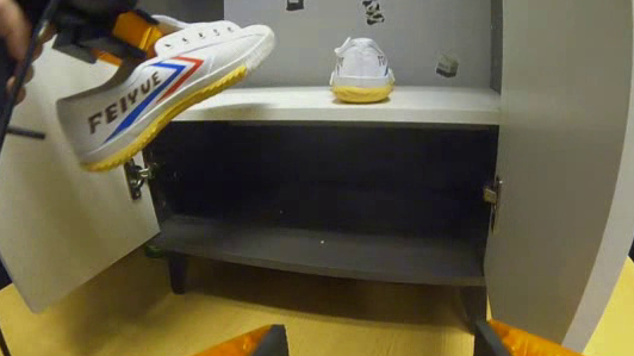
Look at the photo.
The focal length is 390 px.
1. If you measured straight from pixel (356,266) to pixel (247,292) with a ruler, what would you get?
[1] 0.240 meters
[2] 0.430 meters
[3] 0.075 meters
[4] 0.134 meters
[1]
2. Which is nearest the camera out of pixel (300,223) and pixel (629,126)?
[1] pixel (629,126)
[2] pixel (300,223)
[1]
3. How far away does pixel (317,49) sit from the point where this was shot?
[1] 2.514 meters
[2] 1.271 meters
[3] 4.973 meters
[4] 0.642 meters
[4]
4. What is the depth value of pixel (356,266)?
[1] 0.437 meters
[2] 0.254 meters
[1]
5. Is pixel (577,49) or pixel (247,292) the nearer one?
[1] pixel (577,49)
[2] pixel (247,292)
[1]
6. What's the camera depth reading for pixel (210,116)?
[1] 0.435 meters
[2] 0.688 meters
[1]
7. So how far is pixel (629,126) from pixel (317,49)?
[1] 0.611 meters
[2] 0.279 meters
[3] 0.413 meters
[1]
